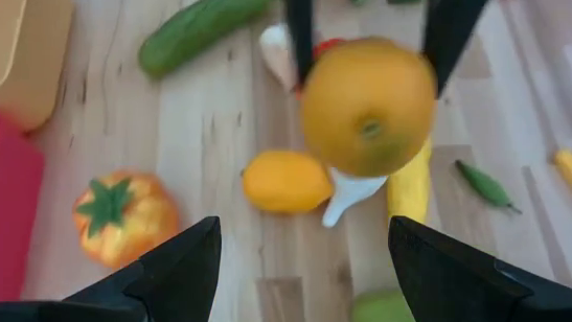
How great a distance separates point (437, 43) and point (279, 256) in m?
0.21

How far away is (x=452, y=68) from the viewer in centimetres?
14.2

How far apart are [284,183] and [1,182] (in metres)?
0.22

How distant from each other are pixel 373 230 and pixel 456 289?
0.24 metres

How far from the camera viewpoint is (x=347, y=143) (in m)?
0.12

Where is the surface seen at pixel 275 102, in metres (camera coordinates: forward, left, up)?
(0.350, 0.011, 0.059)

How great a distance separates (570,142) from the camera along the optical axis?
1.130 feet

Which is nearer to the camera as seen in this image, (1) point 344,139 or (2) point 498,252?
(1) point 344,139

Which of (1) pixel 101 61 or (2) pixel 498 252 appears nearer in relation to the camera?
(2) pixel 498 252

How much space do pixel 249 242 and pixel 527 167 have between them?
10.89 inches

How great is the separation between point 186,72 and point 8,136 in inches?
6.64

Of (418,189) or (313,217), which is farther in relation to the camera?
(313,217)

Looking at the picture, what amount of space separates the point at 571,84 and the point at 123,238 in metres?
0.46

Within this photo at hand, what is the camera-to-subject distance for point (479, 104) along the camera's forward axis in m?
0.36

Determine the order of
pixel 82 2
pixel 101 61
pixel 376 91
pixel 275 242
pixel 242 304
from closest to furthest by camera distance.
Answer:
1. pixel 376 91
2. pixel 242 304
3. pixel 275 242
4. pixel 101 61
5. pixel 82 2

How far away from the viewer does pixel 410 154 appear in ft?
0.41

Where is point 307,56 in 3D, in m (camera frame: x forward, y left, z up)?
(0.138, -0.009, 0.042)

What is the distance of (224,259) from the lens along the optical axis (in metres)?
0.29

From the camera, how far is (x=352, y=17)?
393 mm

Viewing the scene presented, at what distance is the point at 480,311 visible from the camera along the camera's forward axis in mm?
66

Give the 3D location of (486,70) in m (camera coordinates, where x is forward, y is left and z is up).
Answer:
(0.372, -0.215, 0.097)

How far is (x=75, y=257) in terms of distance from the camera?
28.7 cm

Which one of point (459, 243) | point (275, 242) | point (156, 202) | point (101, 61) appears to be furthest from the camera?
point (101, 61)
